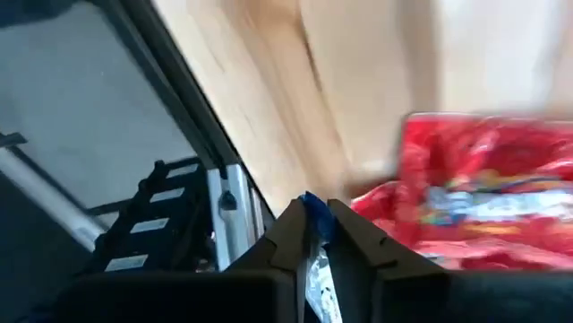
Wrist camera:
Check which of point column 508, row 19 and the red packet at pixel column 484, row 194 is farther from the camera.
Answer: The red packet at pixel column 484, row 194
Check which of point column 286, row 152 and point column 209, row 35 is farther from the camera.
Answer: Point column 286, row 152
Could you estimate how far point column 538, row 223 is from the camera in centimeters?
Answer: 12.2 cm
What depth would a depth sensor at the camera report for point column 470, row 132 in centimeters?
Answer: 12.0 cm
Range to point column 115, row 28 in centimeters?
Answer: 11.2 cm
